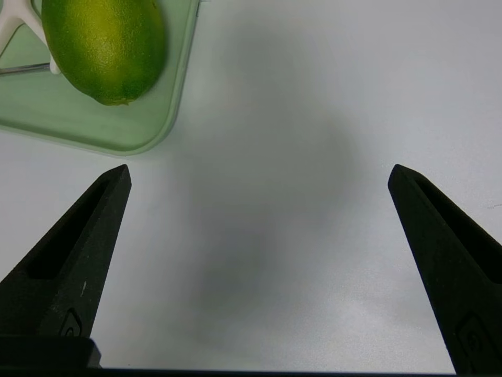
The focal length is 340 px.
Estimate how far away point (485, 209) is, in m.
0.187
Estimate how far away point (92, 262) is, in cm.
8.7
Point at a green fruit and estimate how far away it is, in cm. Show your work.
Pixel: (104, 33)
Edges: (51, 52), (165, 52)
Apparent size = 165 − 51 = 114 px
True size ≈ 6.2 cm
Distance = focal length × true size / apparent size = 340 × 6.2 / 114 = 18.5 cm
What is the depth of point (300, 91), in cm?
20.8
